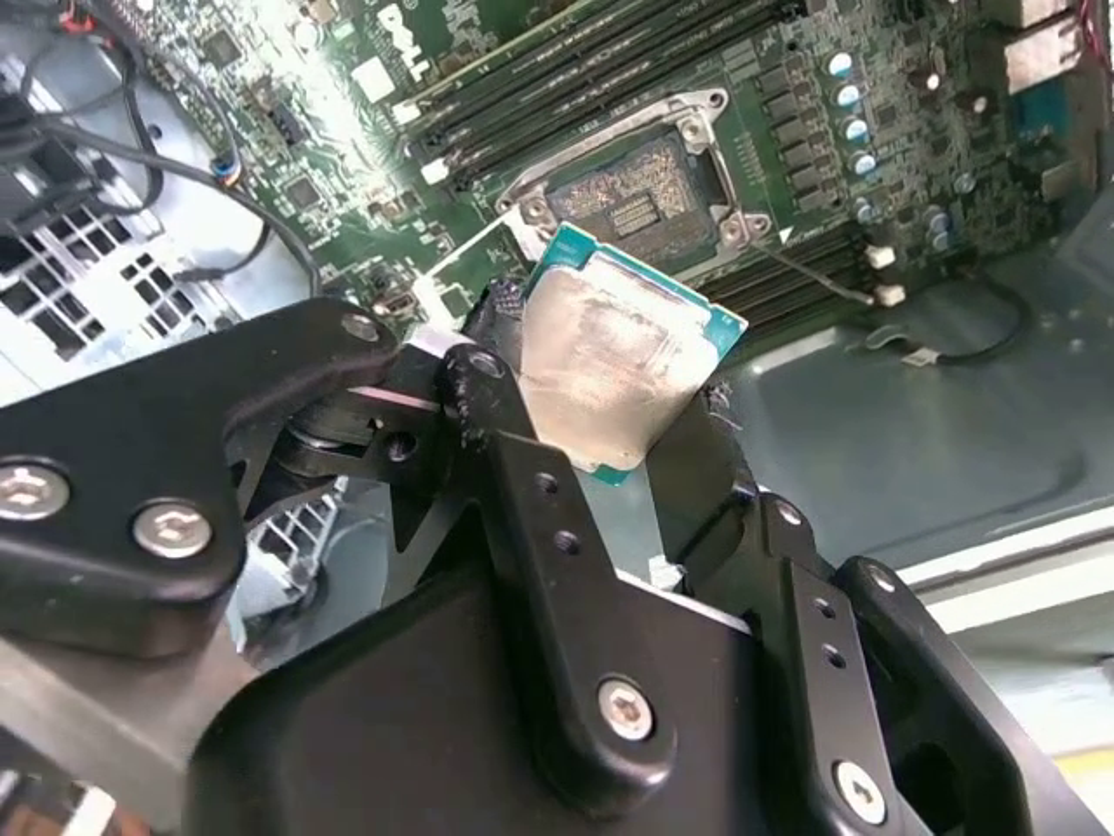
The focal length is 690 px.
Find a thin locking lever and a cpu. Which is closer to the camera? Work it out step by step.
Thin locking lever: pixel (818, 277), depth ≈ 30.7 cm
Cpu: pixel (610, 366), depth ≈ 14.6 cm
Comparison: 14.6 < 30.7
Closer to the camera: cpu
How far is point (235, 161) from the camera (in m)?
0.27
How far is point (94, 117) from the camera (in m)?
0.27
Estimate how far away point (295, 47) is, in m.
0.26
